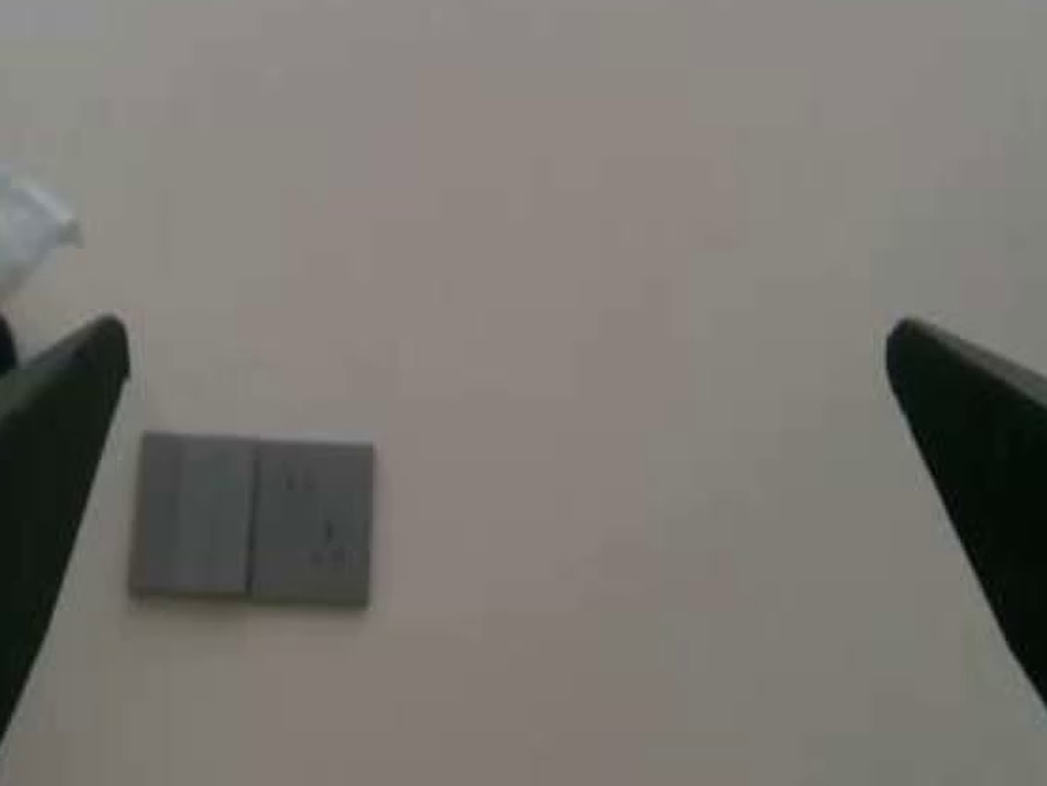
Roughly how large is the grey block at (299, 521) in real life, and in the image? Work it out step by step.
Physical span ≈ 8.3 cm
Edge pixels: (254, 520), (372, 525)
Span in the image = √((372 - 254)² + (525 - 520)²) = 118 px
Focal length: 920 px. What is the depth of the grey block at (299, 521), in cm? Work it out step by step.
Distance from the camera = focal length × physical span / span in the image = 920 × 8.3 / 118 = 64.7 cm
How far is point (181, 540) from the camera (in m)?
0.642
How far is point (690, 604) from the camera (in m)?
0.639
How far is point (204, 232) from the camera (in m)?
0.700
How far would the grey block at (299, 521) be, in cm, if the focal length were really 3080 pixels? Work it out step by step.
Distance from the camera = focal length × physical span / span in the image = 3080 × 8.3 / 118 = 216.6 cm
